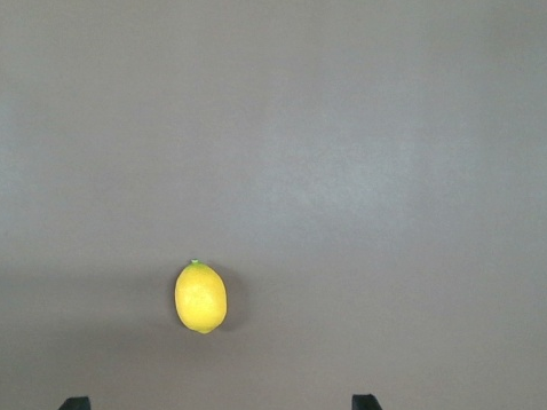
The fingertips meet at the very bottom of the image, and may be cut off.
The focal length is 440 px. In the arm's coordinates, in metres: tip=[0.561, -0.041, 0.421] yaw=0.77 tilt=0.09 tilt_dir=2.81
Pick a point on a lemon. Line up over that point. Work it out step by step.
Lemon: pixel (199, 286)
Spot straight below the gripper: (254, 273)
Error right in the picture ≈ -0.066 m
Error up in the picture ≈ -0.010 m
Picture right, in the arm's axes = (cos(yaw), sin(yaw)) = (cos(0.77), sin(0.77)) = (0.718, 0.696)
Picture up, in the arm's axes = (-sin(yaw), cos(yaw)) = (-0.696, 0.718)
Move = error right × picture right + error up × picture up = -0.066 × (0.718, 0.696) + (-0.010) × (-0.696, 0.718) = (-0.040, -0.053) m
Goal = tip + move = (0.561, -0.041) + (-0.040, -0.053) = (0.521, -0.094) m
Distance to move = √((-0.040)² + (-0.053)²) = 0.066 m
Already lined up (within 0.02 m)? 0.066 ≥ 0.02, so no
